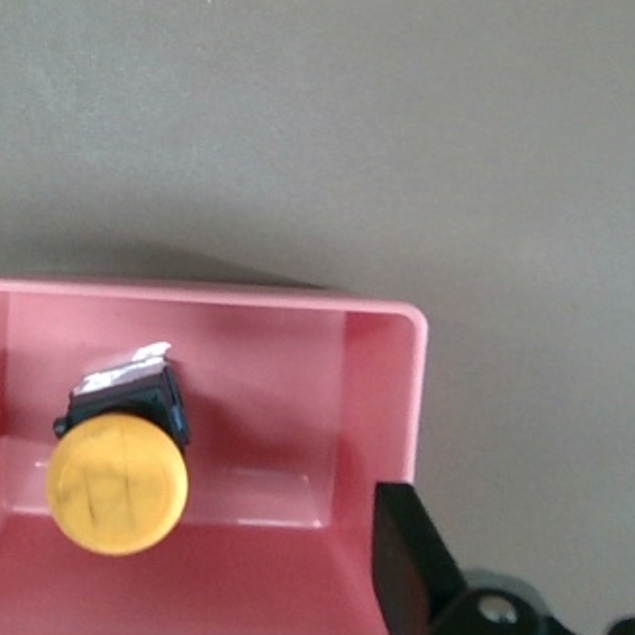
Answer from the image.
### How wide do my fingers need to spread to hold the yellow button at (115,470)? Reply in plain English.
The yellow button at (115,470): about 3.8 centimetres.

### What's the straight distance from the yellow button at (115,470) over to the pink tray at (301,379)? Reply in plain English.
About 10.0 centimetres, straight-line.

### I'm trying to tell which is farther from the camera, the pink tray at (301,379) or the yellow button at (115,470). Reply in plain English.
Farther: the pink tray

